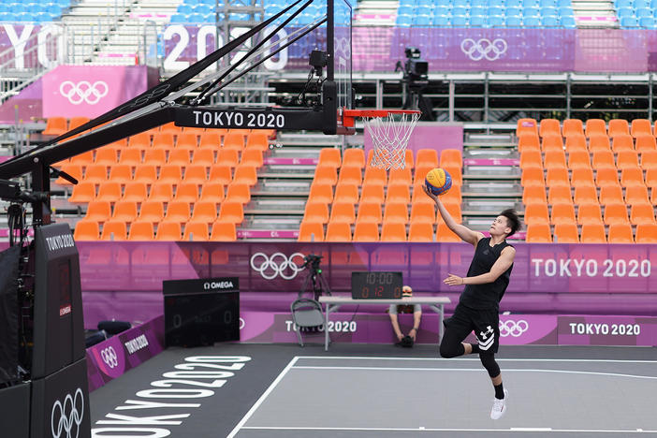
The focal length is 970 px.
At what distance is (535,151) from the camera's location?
2227 cm

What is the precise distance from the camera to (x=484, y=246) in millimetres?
10078

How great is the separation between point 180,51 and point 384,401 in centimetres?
1404

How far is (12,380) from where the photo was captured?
742 cm

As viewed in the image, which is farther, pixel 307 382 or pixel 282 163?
pixel 282 163

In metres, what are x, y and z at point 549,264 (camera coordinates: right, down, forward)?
(3.94, 0.81, 17.27)

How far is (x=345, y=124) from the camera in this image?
11500 millimetres

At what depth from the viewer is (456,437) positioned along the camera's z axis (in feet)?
34.7

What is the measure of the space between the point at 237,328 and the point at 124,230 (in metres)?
4.17

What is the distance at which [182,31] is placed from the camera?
24031mm

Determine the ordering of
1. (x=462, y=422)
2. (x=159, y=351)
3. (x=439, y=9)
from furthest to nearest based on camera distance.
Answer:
(x=439, y=9), (x=159, y=351), (x=462, y=422)

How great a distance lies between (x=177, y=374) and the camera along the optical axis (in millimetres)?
14250

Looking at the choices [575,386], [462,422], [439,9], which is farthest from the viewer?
[439,9]

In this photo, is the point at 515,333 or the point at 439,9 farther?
the point at 439,9

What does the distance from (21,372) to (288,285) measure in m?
10.3

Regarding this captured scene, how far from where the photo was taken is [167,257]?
1762 centimetres

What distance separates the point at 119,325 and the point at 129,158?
7.93 m

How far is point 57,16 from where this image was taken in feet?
95.7

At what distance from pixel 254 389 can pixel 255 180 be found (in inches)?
369

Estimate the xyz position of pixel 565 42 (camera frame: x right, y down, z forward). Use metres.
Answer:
(5.66, -4.21, 23.16)

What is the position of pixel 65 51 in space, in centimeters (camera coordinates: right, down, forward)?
(-685, -437, 2520)

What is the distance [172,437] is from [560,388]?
5.57m

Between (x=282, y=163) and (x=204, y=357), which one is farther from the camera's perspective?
(x=282, y=163)
